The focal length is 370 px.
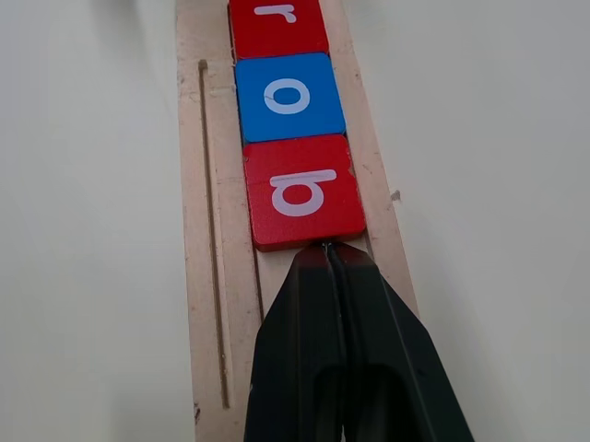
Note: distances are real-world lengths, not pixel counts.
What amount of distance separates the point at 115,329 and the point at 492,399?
0.350 feet

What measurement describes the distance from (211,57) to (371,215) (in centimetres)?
6.7

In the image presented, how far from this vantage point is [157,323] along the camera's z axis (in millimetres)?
103

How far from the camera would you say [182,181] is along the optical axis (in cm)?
9.8

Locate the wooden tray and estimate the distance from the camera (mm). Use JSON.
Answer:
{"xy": [207, 185], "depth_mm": 98}

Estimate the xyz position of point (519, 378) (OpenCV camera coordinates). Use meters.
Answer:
(0.065, 0.045, 0.101)

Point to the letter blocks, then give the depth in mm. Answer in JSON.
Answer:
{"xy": [302, 194], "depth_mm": 96}

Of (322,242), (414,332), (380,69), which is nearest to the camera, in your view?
(414,332)

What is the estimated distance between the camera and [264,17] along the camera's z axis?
114 mm

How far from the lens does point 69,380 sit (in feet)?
0.313

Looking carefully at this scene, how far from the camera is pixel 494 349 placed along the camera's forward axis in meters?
0.104

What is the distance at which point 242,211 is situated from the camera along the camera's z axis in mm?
96

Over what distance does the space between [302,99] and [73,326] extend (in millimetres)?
91

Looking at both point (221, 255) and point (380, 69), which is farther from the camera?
point (380, 69)

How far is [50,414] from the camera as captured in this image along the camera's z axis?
93 millimetres

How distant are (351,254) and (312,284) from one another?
1.6 centimetres

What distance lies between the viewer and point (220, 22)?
11.7 centimetres

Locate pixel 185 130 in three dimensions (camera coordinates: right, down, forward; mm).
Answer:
(-29, -25, 101)

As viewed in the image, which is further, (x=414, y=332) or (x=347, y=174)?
(x=347, y=174)
